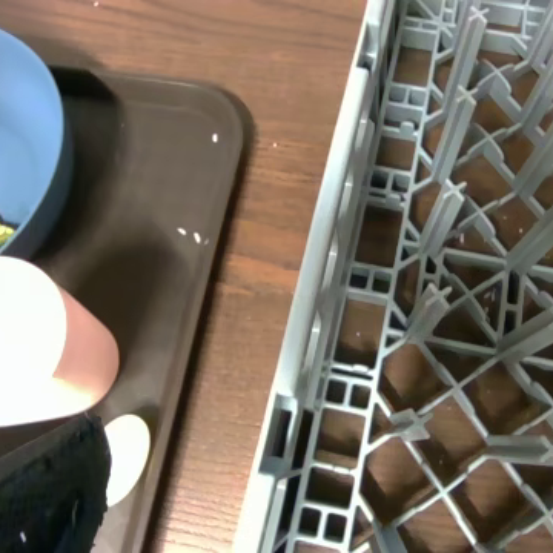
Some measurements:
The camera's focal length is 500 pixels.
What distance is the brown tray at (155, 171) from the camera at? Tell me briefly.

About 336 millimetres from the camera.

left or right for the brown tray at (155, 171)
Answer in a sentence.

That's left.

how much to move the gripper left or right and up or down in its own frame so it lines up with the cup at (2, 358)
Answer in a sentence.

You'd move 145 millimetres to the left and 48 millimetres down.

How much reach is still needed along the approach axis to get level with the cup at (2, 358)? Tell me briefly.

102 millimetres forward.

